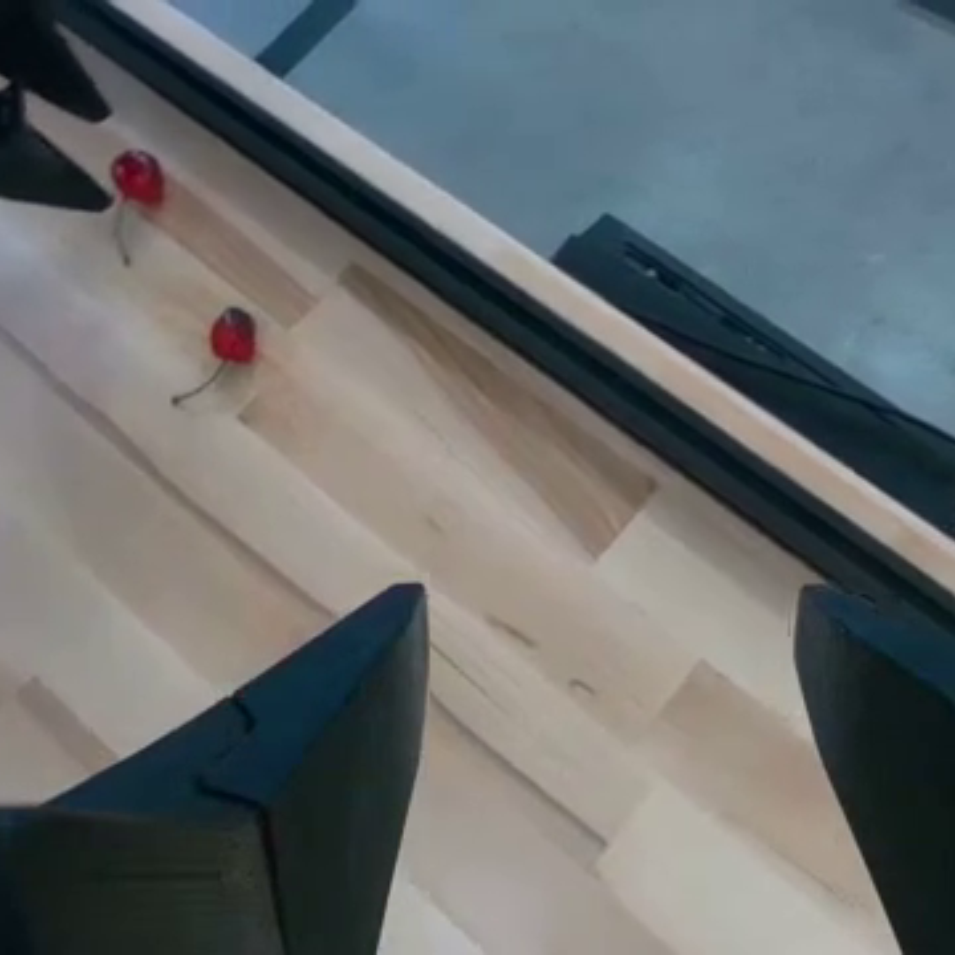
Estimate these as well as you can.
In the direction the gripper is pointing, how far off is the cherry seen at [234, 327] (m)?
0.273 m more.
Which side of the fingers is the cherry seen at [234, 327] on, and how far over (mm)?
It comes to 149 mm to the left.
